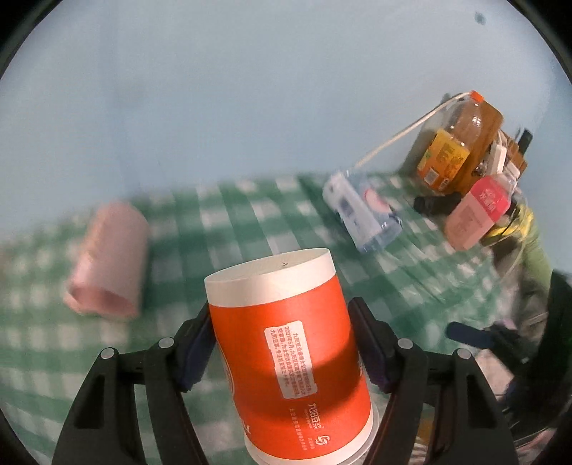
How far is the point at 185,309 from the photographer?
18.9 centimetres

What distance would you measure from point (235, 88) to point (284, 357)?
0.837 feet

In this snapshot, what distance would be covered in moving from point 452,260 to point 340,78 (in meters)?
0.333

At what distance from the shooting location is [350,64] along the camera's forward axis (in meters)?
0.208

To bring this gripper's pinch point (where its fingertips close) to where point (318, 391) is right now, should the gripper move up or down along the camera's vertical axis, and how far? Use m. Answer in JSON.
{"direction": "down", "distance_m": 0.024}

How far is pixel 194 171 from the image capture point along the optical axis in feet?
0.879

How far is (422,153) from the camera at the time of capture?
395 millimetres

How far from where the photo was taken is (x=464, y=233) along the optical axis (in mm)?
288

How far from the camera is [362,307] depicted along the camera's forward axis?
9.9 cm

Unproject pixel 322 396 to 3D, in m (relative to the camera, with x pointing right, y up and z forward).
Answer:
(0.015, -0.061, 0.070)

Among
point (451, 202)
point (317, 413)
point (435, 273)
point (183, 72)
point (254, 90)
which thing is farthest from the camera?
point (451, 202)

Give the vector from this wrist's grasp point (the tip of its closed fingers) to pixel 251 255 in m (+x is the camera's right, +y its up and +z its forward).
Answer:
(-0.036, 0.019, 0.110)

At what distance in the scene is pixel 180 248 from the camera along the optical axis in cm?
22.7

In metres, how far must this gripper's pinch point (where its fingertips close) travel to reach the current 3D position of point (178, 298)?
0.124

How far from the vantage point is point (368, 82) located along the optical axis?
9.28 inches

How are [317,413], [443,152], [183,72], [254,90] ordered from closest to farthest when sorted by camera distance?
[317,413]
[183,72]
[254,90]
[443,152]

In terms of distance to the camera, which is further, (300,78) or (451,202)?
(451,202)

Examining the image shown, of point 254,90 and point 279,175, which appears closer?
point 254,90

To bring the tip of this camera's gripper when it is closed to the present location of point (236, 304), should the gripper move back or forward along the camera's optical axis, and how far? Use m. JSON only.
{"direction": "back", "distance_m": 0.056}

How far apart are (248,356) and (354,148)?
1.170ft

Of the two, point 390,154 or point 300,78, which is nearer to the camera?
point 300,78

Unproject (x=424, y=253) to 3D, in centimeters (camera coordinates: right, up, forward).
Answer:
(21.5, -1.9, 28.8)

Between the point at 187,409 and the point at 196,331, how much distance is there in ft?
0.406

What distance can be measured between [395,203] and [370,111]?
16.6 centimetres

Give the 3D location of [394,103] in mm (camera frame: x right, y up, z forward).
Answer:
(183, 227, 277)

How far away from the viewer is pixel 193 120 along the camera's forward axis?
211 millimetres

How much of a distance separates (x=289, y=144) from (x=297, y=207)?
0.092 meters
